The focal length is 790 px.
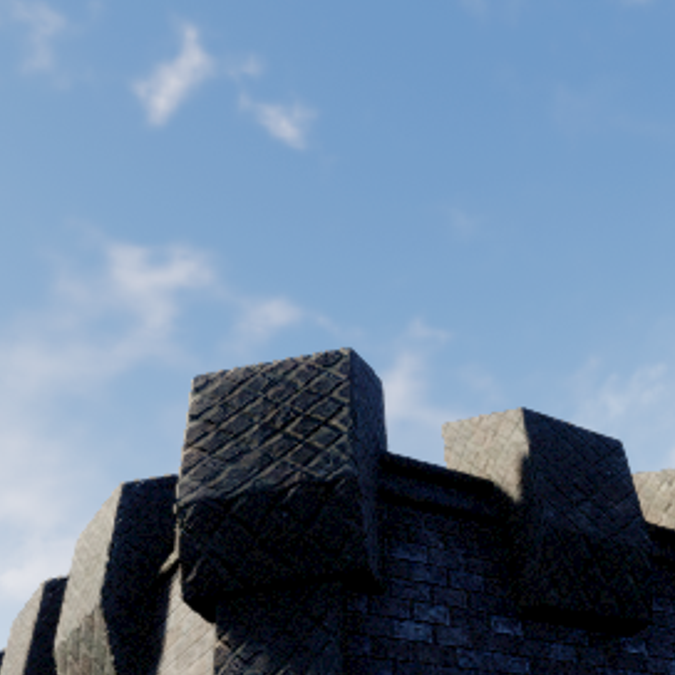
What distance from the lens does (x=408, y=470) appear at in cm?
682

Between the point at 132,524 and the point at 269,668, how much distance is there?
9.41 feet

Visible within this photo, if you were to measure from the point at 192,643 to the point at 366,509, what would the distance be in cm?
185

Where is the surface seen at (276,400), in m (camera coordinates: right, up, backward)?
(-0.43, -0.58, -6.35)

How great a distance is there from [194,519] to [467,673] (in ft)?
7.62

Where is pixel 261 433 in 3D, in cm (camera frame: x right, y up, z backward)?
(-53, -81, -619)

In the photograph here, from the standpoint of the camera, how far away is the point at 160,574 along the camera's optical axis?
7402 mm

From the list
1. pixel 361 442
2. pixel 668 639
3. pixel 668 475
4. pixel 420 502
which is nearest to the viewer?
pixel 361 442

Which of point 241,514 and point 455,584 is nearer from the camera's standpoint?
point 241,514

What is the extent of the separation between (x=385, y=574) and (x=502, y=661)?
1173mm

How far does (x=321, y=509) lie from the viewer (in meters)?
5.73

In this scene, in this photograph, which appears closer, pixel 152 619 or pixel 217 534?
pixel 217 534

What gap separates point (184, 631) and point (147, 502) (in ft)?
5.61

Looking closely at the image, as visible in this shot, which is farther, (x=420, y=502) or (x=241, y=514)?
(x=420, y=502)

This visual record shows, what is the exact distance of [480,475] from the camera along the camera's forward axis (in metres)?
7.45

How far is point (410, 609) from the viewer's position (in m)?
5.96

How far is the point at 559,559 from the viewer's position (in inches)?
254

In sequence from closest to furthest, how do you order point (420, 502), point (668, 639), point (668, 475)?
point (420, 502)
point (668, 639)
point (668, 475)

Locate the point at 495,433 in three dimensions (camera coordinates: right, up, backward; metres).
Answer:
(1.54, -1.02, -7.44)

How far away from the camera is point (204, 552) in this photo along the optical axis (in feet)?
19.2

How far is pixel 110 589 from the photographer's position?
7389mm

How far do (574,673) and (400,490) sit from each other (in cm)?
210

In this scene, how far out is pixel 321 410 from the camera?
6167 millimetres
